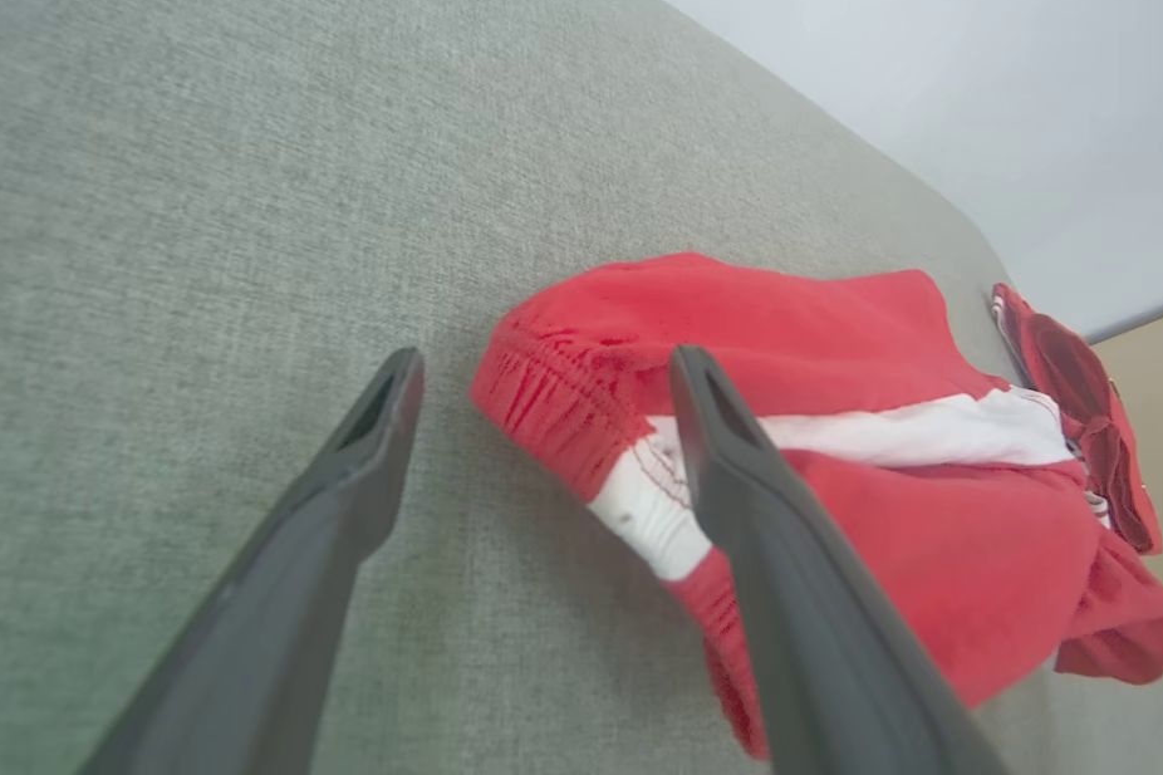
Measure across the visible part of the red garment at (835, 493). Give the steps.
Actual span ≈ 14.1 cm
Opposite edges: (652, 260), (992, 694)
Apparent span = √((992 − 652)² + (694 − 260)²) = 551 px
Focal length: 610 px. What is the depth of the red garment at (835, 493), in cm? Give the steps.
Distance = focal length × actual span ÷ apparent span = 610 × 14.1 ÷ 551 = 15.6 cm
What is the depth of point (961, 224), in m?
0.507
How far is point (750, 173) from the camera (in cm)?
29.6
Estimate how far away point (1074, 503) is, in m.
0.191
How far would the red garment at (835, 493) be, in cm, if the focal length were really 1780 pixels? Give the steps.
Distance = focal length × actual span ÷ apparent span = 1780 × 14.1 ÷ 551 = 45.5 cm
